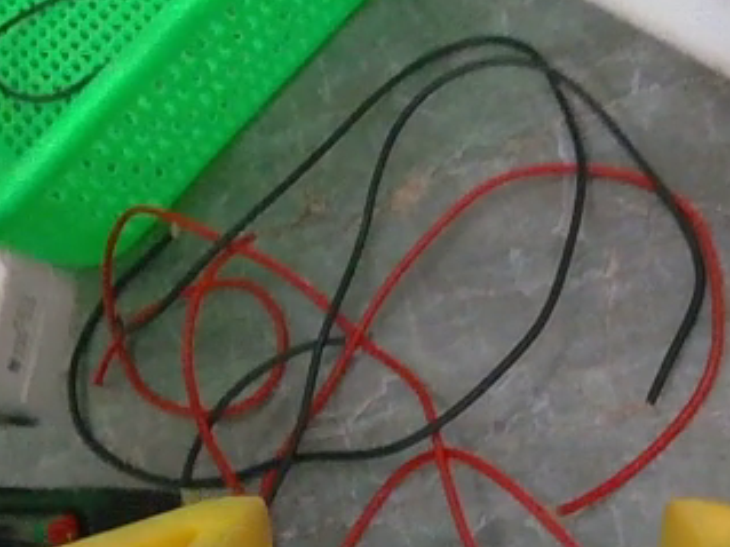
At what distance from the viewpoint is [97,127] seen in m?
0.286

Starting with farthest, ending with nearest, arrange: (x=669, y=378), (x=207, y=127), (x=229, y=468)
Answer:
(x=207, y=127) → (x=229, y=468) → (x=669, y=378)

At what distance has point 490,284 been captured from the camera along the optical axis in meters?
0.318

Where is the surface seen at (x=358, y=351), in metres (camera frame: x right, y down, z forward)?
(-0.002, 0.028, 0.330)

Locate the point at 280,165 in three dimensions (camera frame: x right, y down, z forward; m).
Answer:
(-0.034, -0.044, 0.371)

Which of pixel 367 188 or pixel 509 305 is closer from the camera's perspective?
pixel 509 305

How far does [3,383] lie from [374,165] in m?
0.169

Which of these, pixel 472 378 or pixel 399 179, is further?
pixel 399 179

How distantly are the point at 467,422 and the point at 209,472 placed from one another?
99 millimetres

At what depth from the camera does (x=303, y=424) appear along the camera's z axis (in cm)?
32.4

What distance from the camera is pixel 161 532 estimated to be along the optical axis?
8.6 cm

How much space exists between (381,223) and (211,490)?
0.115 meters

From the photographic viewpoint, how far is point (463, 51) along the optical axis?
35.4 centimetres

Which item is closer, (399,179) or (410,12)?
(399,179)

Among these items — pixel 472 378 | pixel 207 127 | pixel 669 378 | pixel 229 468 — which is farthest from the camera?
pixel 207 127

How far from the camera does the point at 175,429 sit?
0.350 m

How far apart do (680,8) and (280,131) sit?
204mm

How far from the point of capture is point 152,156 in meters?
0.342

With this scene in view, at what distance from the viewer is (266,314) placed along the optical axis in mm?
351

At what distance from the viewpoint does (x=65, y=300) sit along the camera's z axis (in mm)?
246

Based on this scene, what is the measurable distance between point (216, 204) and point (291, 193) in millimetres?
35

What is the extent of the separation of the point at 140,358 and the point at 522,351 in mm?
156

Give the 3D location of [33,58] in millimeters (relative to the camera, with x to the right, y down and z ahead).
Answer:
(-159, -104, 443)
